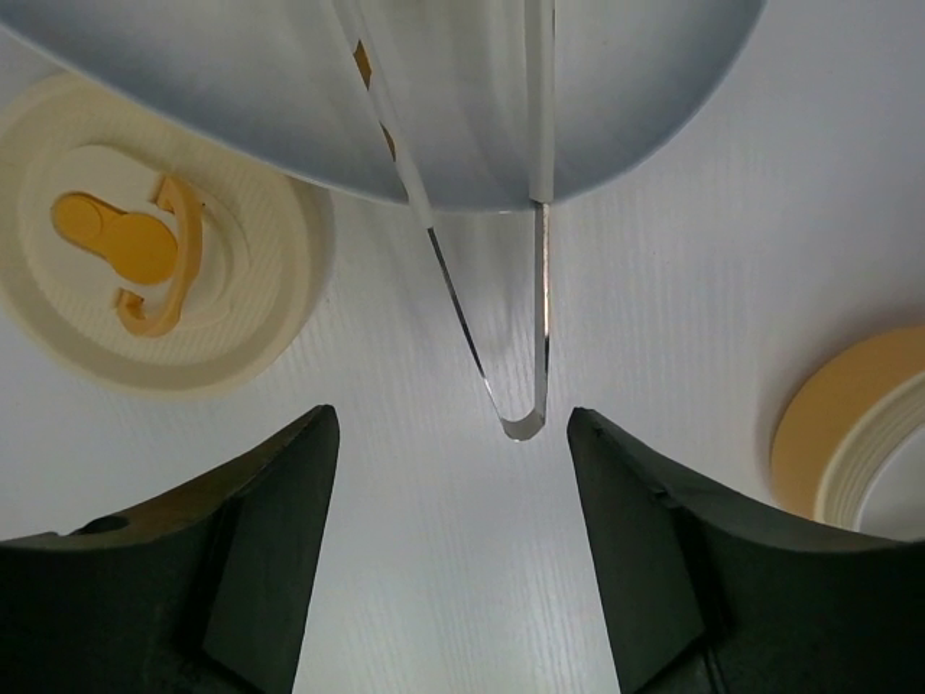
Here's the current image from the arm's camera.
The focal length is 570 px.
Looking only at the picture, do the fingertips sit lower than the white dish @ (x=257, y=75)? yes
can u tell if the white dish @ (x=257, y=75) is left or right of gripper left
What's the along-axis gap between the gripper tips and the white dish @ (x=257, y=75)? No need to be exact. about 10 centimetres
